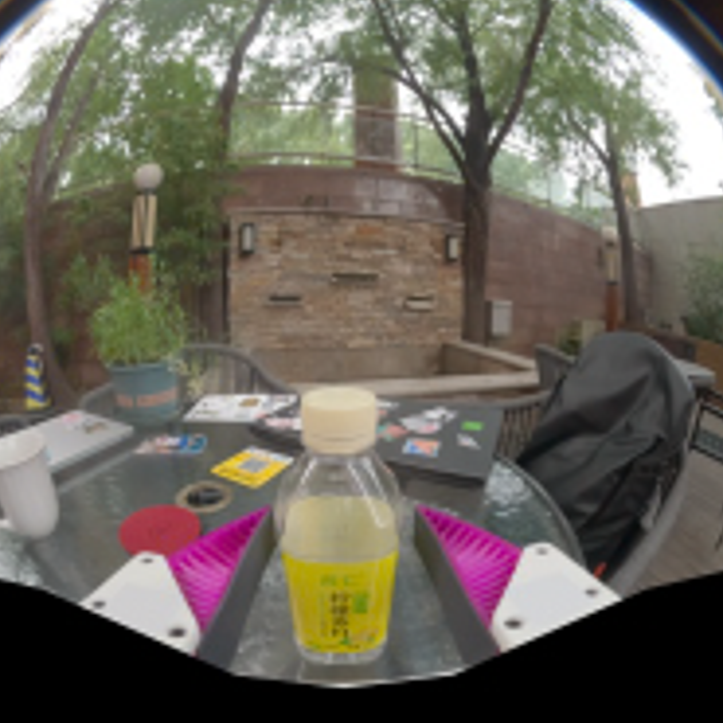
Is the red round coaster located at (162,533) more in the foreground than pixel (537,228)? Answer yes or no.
Yes
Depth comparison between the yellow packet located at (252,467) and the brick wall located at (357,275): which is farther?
The brick wall
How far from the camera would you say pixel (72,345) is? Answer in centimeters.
Approx. 252.6 centimeters
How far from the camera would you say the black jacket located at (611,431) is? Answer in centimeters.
Approx. 41.8 centimeters
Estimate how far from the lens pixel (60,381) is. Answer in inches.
Approx. 91.0 inches
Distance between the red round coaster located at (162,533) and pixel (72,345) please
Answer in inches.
Approx. 141.3 inches
